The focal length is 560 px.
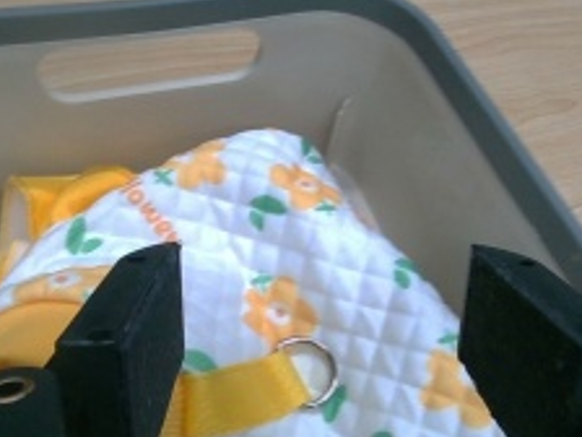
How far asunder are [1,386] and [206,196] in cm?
14.3

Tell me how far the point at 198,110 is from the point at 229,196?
4.6 centimetres

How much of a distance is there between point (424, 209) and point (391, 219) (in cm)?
2.8

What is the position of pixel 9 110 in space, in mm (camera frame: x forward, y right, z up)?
(199, -101, 38)

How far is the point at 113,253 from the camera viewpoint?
0.613 ft

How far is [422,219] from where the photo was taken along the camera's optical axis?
22.4 cm

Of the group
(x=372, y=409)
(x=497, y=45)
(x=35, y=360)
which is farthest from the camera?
(x=497, y=45)

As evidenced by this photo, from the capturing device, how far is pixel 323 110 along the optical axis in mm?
249

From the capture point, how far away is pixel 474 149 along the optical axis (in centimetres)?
18.9

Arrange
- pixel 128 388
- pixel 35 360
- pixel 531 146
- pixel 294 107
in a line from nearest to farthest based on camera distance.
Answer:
1. pixel 128 388
2. pixel 35 360
3. pixel 294 107
4. pixel 531 146

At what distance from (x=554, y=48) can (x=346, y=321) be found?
264mm

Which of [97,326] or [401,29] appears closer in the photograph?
[97,326]

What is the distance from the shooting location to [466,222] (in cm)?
19.8

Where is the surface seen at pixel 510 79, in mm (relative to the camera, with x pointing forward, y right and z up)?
(340, 128, 81)

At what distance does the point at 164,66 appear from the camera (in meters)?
0.305

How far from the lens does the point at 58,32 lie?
0.608 feet

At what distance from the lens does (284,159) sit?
0.710 ft

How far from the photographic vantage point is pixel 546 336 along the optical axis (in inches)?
3.04

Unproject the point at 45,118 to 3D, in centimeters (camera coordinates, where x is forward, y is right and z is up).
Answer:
(20.7, -9.1, 3.7)

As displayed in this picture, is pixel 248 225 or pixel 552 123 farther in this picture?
pixel 552 123

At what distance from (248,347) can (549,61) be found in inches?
10.89

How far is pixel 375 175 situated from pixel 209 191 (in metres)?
0.082

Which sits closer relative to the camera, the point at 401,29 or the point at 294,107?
the point at 401,29
